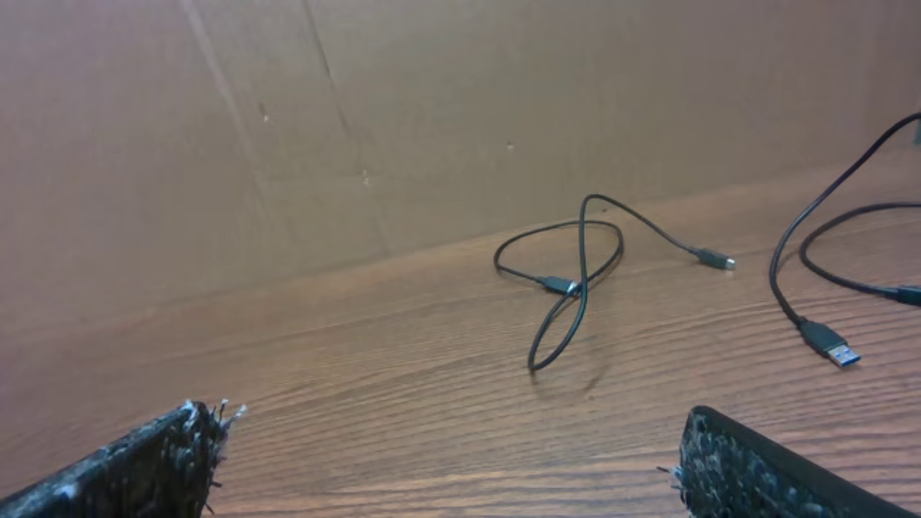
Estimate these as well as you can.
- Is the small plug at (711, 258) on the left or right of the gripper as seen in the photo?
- Right!
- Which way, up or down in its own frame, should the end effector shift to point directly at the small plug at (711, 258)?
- Shift down.
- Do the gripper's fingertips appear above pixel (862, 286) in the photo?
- No.
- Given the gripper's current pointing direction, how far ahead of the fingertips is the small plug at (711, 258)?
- Close to 327 mm.
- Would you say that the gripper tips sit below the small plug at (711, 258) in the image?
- Yes.
